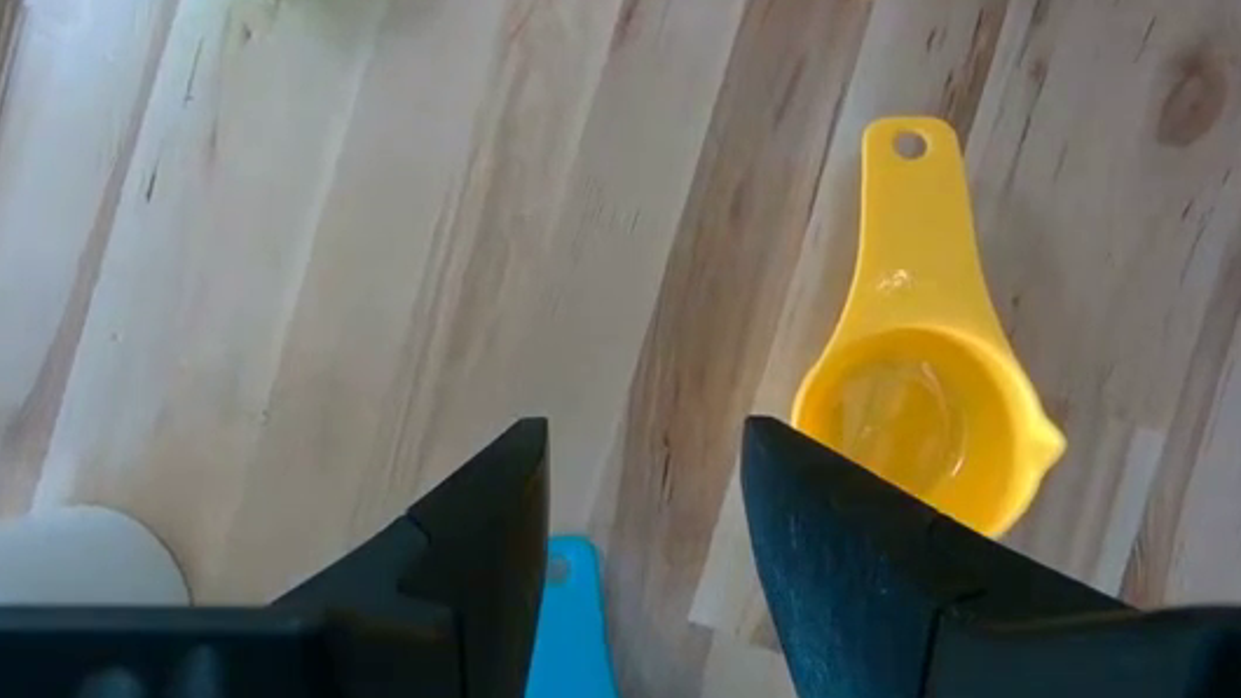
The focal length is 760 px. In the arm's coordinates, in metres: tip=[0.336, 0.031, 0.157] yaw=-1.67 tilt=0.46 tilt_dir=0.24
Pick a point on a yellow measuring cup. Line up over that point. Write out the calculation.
Yellow measuring cup: pixel (916, 399)
Where the gripper would land: (691, 414)
Error right in the image ≈ 0.077 m
Error up in the image ≈ 0.005 m
Image right, in the arm's axes = (cos(yaw), sin(yaw)) = (cos(-1.67), sin(-1.67)) = (-0.099, -0.995)
Image up, in the arm's axes = (-sin(yaw), cos(yaw)) = (0.995, -0.099)
Move = error right * image right + error up * image up = 0.077 * (-0.099, -0.995) + 0.005 * (0.995, -0.099) = (-0.003, -0.077) m
Target = tip + move = (0.336, 0.031) + (-0.003, -0.077) = (0.333, -0.046) m
Length of the move = sqrt((-0.003)^2 + (-0.077)^2) = 0.077 m
Lined up already (within 0.02 m)? 0.077 >= 0.02, so no
